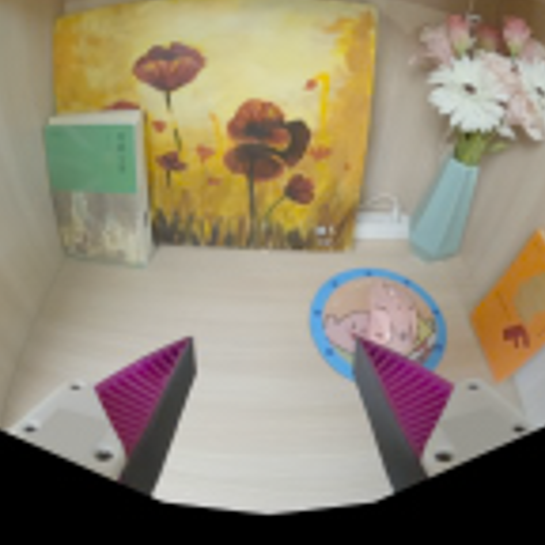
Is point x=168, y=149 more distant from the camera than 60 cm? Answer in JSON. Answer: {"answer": false}
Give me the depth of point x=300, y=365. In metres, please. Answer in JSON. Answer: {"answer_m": 0.427}
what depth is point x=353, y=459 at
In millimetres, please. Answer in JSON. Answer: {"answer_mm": 339}
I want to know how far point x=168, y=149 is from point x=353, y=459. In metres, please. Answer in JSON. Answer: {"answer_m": 0.491}
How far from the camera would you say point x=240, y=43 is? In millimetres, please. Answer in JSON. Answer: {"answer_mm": 359}
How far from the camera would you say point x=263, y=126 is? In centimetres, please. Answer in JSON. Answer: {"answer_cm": 43.1}
